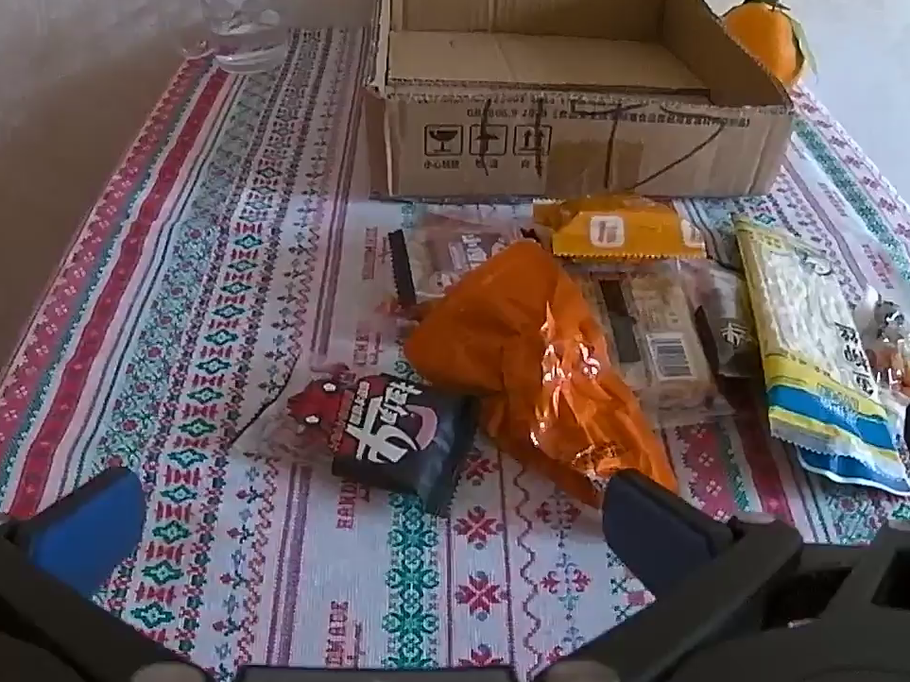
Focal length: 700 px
[request] The brown cardboard box or the small black-and-red snack pouch, farther from camera? Reply in plain English.
[reply] It would be the brown cardboard box.
[request] Give me a length estimate for the small black-and-red snack pouch. Use inches. Reply in plain English.
[reply] Somewhere around 2.9 inches.
[request] How far from the camera would you say the crinkled glossy orange bag at [516, 335] is (inches)? Reply in plain English.
[reply] 10.9 inches, roughly.
